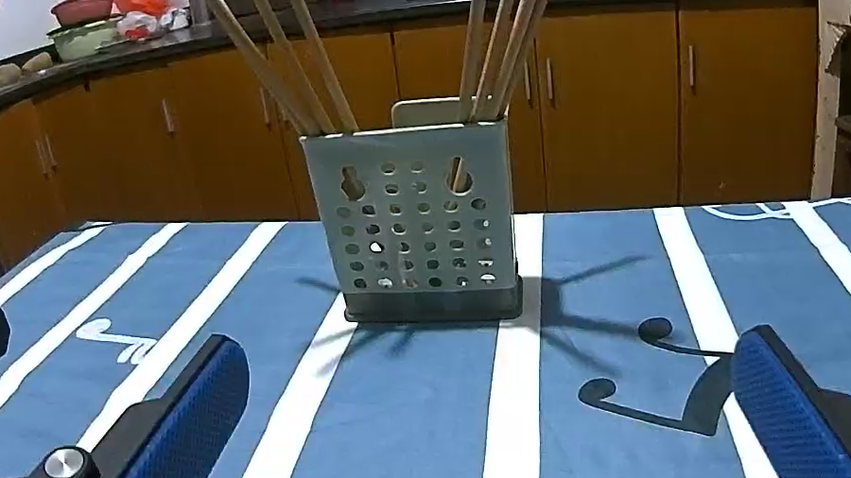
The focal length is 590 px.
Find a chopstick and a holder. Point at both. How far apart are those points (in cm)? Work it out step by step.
Chopstick: pixel (348, 120), depth ≈ 36.3 cm
Holder: pixel (416, 247), depth ≈ 38.3 cm
Gap in the image plane ≈ 9.3 cm
Depth gap = 38.3 - 36.3 = 2.0 cm
Distance = sqrt(gap in the image plane^2 + depth gap^2) = sqrt(9.3^2 + 2.0^2) = 9.5 cm
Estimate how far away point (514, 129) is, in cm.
158.3
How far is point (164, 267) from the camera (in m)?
0.500
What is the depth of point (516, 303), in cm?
39.9
